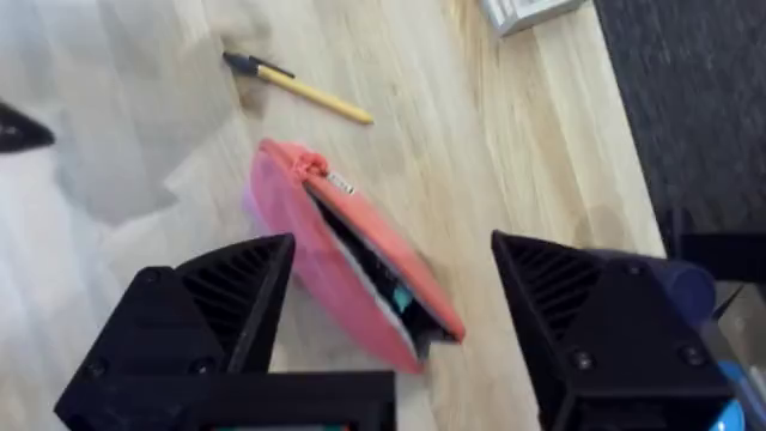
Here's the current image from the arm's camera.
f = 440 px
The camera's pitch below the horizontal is 77°.
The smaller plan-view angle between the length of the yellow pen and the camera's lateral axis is 20°.
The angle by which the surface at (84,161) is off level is 0°.
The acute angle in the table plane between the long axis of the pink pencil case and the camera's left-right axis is 46°.
